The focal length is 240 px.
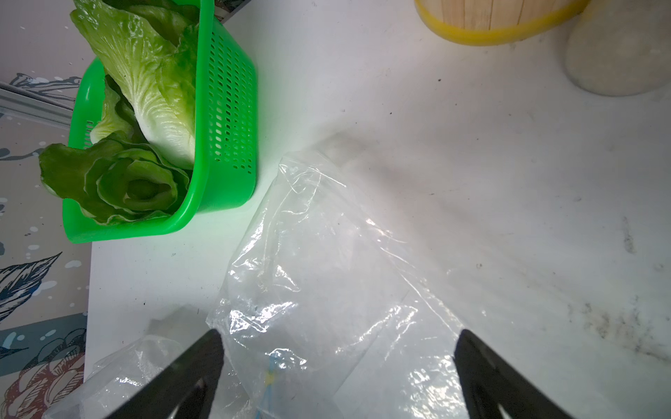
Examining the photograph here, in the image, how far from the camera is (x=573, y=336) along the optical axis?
0.154m

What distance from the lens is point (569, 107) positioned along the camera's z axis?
16.5cm

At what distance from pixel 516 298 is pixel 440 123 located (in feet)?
0.460

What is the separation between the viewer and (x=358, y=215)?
235 millimetres

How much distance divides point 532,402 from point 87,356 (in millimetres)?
803

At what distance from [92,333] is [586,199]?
2.764ft

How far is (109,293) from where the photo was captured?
499 mm

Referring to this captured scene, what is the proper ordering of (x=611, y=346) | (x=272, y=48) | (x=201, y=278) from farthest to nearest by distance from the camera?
(x=201, y=278), (x=272, y=48), (x=611, y=346)

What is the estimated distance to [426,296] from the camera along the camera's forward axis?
0.199 metres

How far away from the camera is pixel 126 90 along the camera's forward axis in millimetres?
260

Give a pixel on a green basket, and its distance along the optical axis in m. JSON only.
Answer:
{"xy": [224, 126], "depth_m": 0.250}

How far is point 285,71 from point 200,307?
1.085 feet

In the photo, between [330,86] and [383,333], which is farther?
[330,86]

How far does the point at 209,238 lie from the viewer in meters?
0.350

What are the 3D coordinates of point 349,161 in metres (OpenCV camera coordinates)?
(0.013, -0.044, 0.245)

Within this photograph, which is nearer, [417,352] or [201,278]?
[417,352]

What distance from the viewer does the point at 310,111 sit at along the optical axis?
0.275m

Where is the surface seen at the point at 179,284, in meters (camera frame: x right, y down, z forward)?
(-0.253, 0.116, 0.377)
